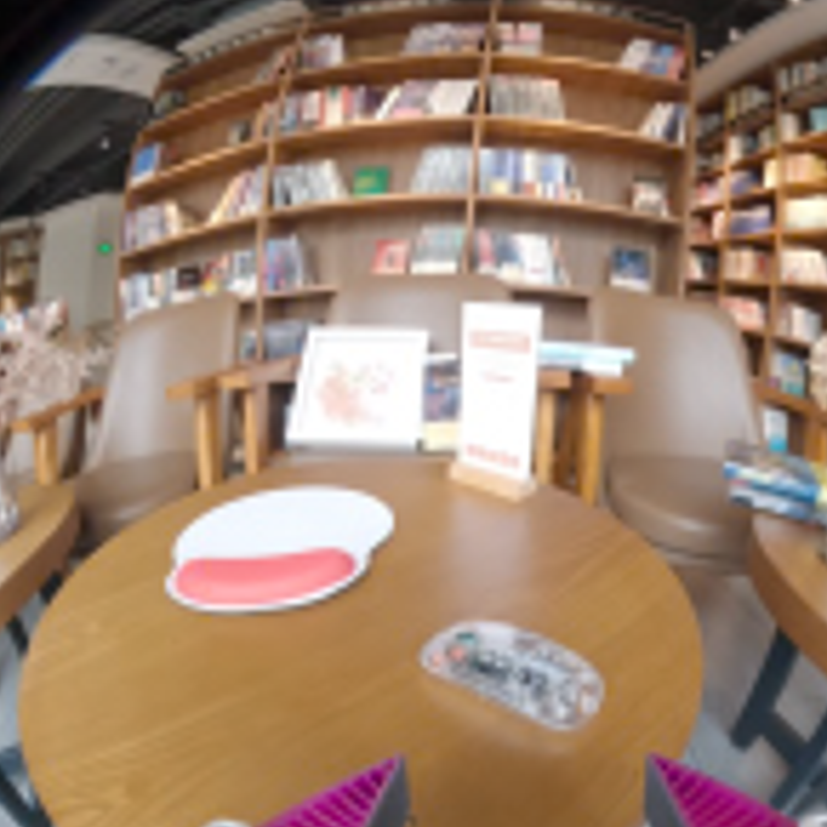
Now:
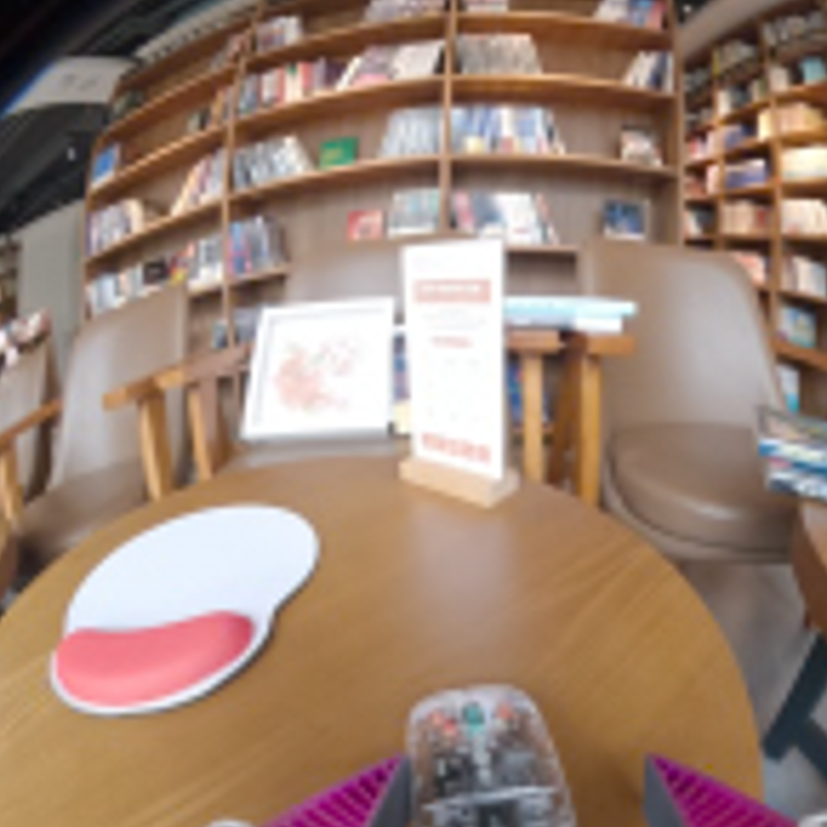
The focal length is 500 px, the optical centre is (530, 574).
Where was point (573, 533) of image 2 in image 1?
[578, 521]
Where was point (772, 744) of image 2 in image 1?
[741, 733]
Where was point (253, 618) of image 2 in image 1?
[353, 555]
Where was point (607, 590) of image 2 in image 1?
[602, 555]
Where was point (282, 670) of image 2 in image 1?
[376, 593]
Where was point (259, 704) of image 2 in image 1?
[365, 605]
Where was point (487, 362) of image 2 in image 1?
[523, 394]
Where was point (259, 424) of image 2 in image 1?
[303, 431]
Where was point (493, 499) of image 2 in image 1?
[520, 495]
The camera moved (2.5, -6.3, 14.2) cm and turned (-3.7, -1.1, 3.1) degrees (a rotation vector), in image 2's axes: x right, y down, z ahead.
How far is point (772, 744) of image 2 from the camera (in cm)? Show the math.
Match in image 1: (741, 733)
Lens distortion: too large to triangulate
Estimated depth ≈ 77.5 cm
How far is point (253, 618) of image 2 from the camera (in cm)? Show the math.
Match in image 1: (353, 555)
Lens distortion: too large to triangulate
Estimated depth ≈ 28.0 cm
